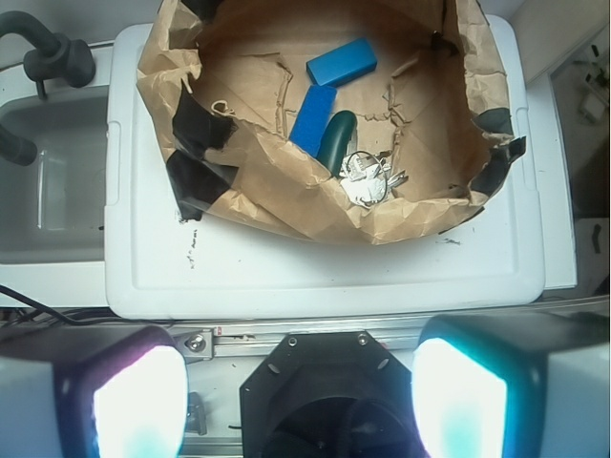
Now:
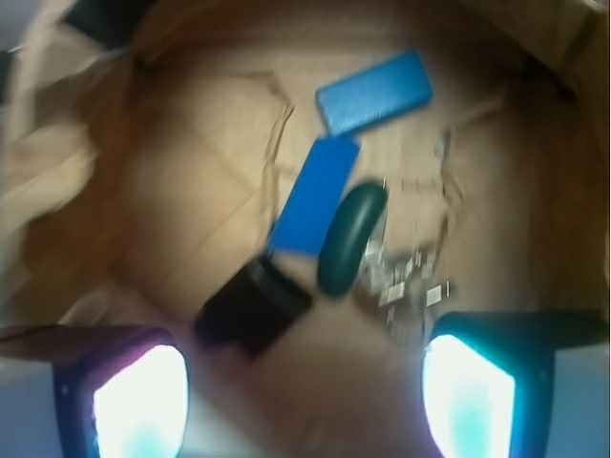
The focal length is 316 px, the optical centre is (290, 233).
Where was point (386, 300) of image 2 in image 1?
[363, 184]
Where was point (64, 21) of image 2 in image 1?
[184, 1]
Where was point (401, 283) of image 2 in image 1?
[370, 177]
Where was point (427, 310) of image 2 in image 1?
[389, 193]
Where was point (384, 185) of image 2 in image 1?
[353, 115]
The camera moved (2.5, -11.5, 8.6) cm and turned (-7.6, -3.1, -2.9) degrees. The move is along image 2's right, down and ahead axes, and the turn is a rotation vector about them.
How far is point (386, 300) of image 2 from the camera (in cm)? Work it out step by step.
In image 1: (363, 184)
Lens distortion: small
With the camera's turn undone = (363, 184) rotated by (7.6, 3.1, 2.9) degrees = (387, 143)
Disparity in y = 143 − 300 = -157 px
Pixels from centre = 143 − 233 = -90 px
Depth = (focal length × move down − pixels from centre × move ahead) ÷ disparity = (316 × (-11.5) − (-90) × 8.6) ÷ (-157) = (-3634 − (-774)) ÷ (-157) = -2860 ÷ (-157) = 18.2 cm
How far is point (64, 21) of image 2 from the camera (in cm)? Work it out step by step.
In image 1: (184, 1)
Lens distortion: too large to triangulate
Depth ≈ 9.8 cm
